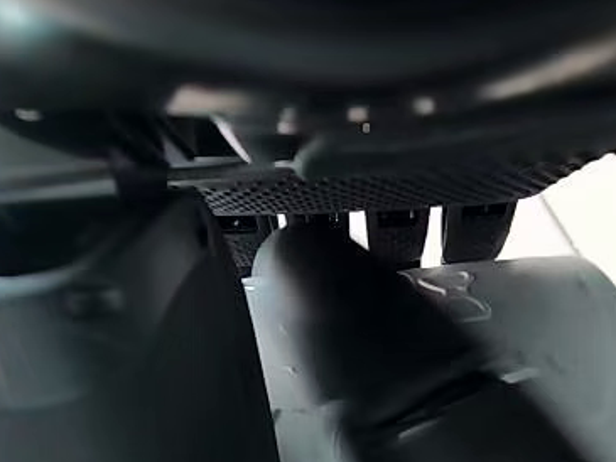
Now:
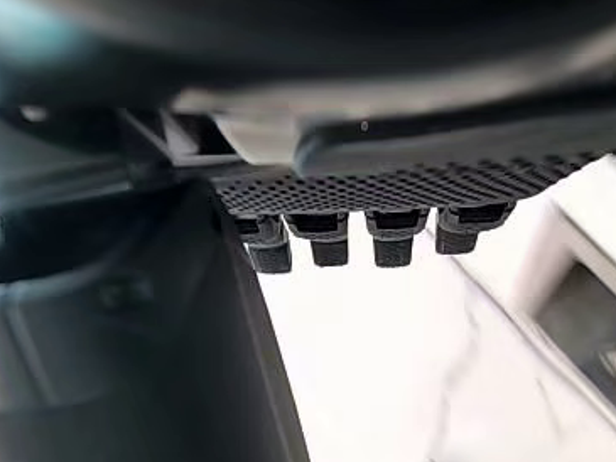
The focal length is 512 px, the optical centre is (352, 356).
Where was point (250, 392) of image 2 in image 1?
on the gripper
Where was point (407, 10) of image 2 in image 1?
on the gripper
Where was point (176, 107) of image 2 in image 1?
on the gripper
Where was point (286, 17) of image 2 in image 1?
on the gripper
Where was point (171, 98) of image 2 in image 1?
on the gripper
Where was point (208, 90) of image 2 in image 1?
on the gripper
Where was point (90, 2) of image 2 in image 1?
on the gripper
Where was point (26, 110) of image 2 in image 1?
on the gripper
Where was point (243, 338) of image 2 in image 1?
on the gripper
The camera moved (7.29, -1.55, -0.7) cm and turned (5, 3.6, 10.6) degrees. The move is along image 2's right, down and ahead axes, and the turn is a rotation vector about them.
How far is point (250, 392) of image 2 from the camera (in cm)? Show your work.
In image 1: it moves with the camera, so can't triangulate
Depth ~ 6.2 cm
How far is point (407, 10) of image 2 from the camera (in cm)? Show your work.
In image 1: it moves with the camera, so can't triangulate
Depth ~ 4.4 cm
